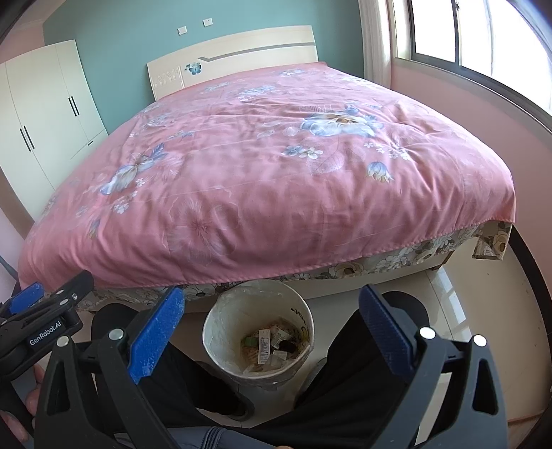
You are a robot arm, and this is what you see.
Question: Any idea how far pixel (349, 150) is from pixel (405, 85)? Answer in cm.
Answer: Just about 173.8 centimetres.

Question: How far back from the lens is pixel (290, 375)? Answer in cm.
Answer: Depth: 40.5 centimetres.

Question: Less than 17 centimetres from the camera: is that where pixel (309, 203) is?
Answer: nope

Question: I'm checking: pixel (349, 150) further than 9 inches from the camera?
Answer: yep

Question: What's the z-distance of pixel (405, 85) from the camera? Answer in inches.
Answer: I'd estimate 53.9 inches.

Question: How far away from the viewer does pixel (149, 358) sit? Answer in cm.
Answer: The depth is 6.6 centimetres.

